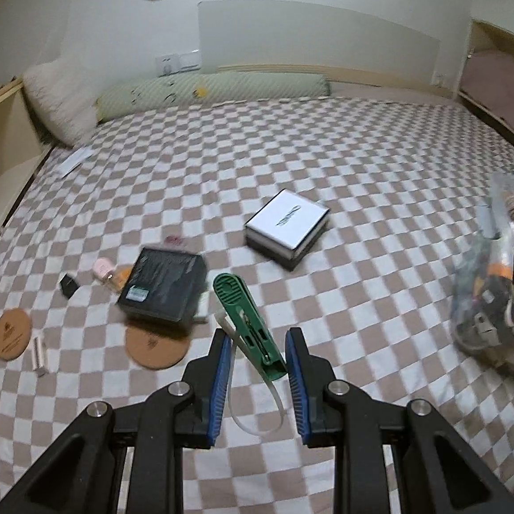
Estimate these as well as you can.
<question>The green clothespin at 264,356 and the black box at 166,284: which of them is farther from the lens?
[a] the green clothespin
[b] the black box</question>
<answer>[b]</answer>
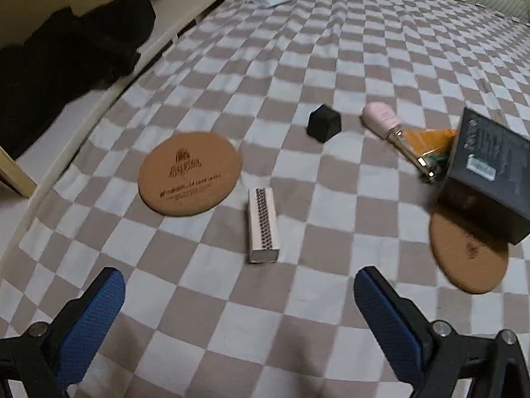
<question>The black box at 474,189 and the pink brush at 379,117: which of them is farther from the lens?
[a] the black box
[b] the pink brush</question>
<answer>[b]</answer>
